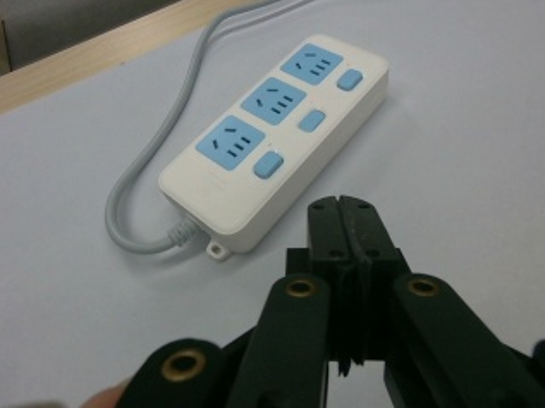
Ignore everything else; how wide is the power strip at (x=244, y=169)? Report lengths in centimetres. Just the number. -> 7.5
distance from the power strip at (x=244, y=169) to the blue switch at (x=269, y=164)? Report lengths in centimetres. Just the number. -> 1.5
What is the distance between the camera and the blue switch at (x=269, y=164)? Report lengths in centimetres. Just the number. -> 22.1
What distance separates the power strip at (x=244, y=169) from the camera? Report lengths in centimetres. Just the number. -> 22.4
